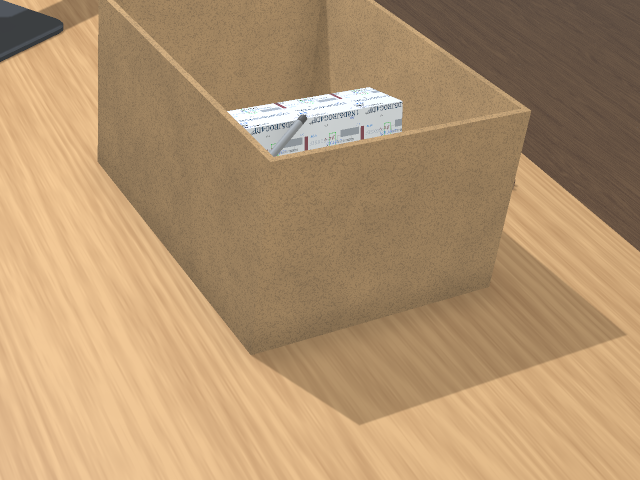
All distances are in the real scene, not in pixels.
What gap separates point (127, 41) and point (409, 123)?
334mm

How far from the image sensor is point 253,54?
4.670 ft

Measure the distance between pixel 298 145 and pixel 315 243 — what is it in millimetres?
142

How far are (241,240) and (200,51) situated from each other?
1.240 ft

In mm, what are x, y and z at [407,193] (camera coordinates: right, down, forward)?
(86, -45, 1116)

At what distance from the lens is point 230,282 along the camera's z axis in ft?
3.705

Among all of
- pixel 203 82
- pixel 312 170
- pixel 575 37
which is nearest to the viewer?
pixel 312 170

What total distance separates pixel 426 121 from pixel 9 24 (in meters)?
0.713

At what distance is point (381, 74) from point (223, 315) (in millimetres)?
374

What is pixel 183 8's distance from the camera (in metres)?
1.336

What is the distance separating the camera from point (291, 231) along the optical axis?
1.061 m

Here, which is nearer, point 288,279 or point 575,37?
point 288,279

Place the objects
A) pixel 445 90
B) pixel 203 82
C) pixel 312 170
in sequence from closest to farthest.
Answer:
pixel 312 170, pixel 445 90, pixel 203 82

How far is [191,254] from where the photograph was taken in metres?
1.201

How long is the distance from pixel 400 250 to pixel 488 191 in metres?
0.113

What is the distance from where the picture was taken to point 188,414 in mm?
1043

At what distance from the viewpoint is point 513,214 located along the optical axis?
4.602 feet

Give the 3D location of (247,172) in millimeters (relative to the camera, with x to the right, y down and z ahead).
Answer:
(-66, -62, 1045)

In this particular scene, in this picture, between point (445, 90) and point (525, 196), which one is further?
point (525, 196)

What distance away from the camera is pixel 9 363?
1074 mm

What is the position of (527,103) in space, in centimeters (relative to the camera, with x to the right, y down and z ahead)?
(67.9, -44.6, 373.2)

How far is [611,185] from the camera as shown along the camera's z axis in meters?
3.336
